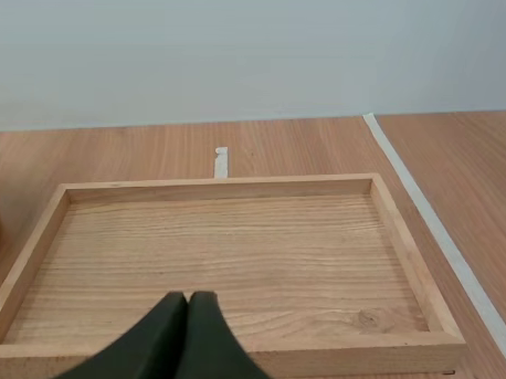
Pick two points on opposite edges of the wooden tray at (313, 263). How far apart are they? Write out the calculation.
Actual span: about 25.8 cm
Opposite edges: (2, 285), (427, 272)
Apparent span = sqrt((427 - 2)^2 + (285 - 272)^2) = 425 px
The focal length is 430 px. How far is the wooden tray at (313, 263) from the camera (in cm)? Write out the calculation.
Distance from the camera = focal length * actual span / apparent span = 430 * 25.8 / 425 = 26.1 cm
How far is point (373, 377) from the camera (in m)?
0.228
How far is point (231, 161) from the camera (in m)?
0.411
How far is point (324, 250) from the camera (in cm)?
29.7
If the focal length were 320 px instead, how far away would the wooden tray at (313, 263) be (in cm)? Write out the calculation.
Distance from the camera = focal length * actual span / apparent span = 320 * 25.8 / 425 = 19.4 cm
